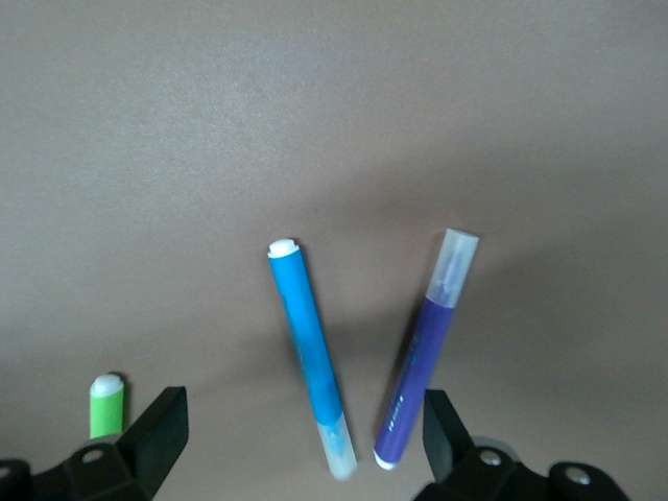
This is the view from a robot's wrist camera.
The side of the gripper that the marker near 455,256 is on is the right.
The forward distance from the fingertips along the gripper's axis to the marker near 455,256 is 3.3 centimeters.
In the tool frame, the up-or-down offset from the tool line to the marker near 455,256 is 5.4 centimeters up.
